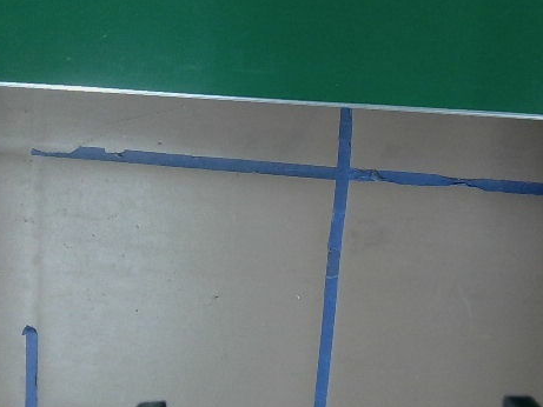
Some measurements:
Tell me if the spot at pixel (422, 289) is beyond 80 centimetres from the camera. No.
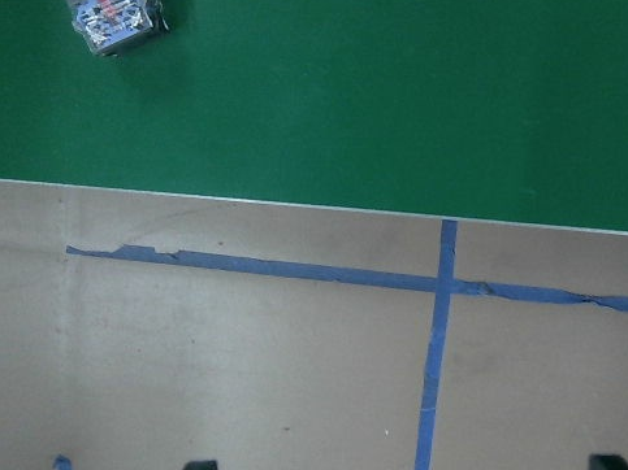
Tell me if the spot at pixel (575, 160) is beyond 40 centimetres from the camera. No.
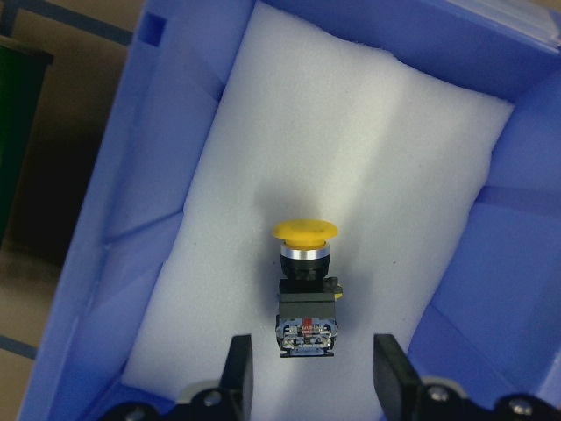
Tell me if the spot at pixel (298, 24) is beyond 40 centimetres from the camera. No.
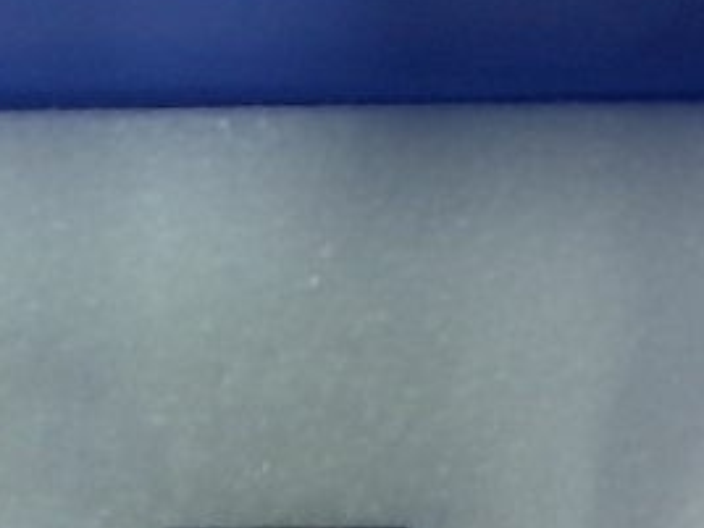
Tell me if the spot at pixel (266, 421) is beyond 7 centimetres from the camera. Yes.
